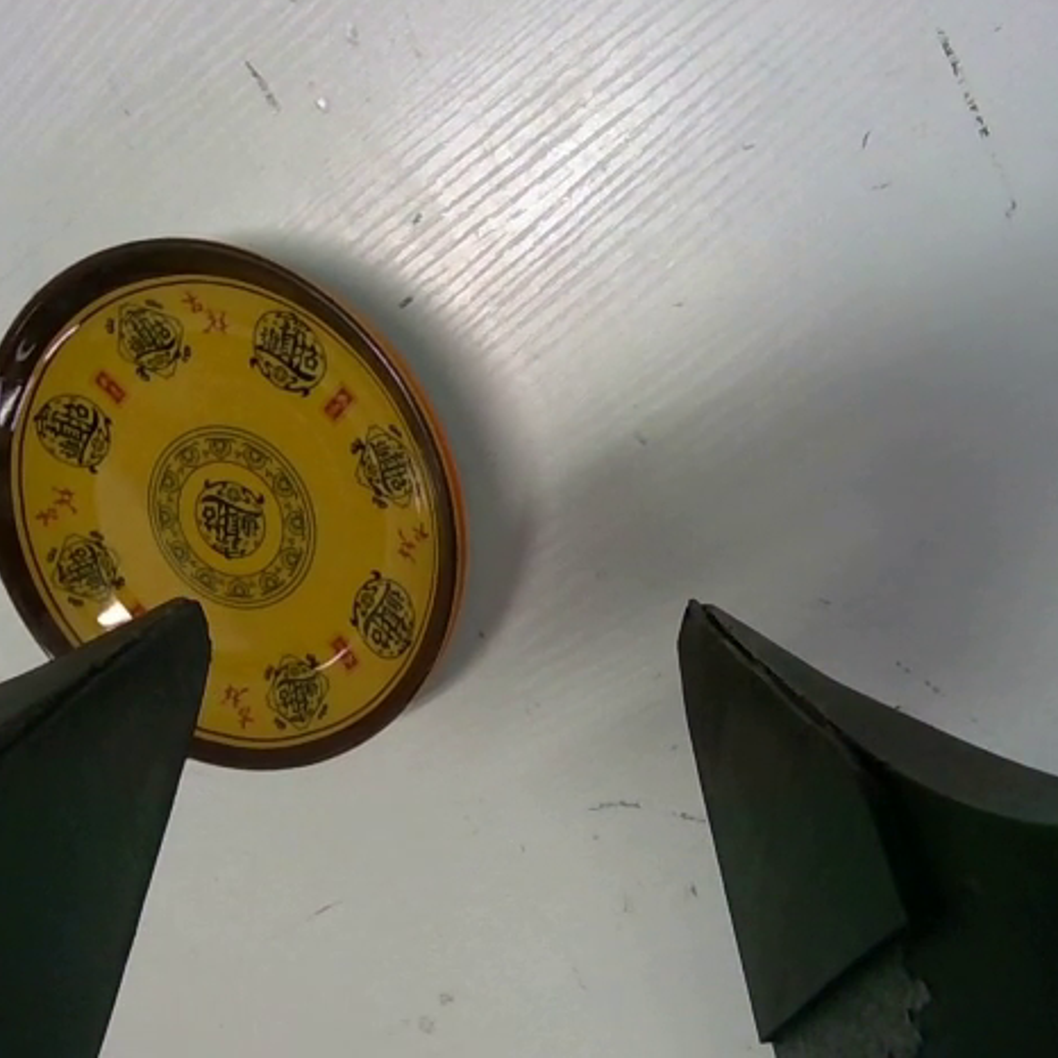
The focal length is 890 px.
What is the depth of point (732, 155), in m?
0.214
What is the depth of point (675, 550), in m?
0.244
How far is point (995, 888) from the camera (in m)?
0.061
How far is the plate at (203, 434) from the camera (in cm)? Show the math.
Physical span ~ 14.9 cm
Edge pixels: (4, 340), (439, 653)
Span in the image = sqrt((439 - 4)**2 + (653 - 340)**2) = 536 px
Depth = focal length * physical span / span in the image = 890 * 14.9 / 536 = 24.7 cm
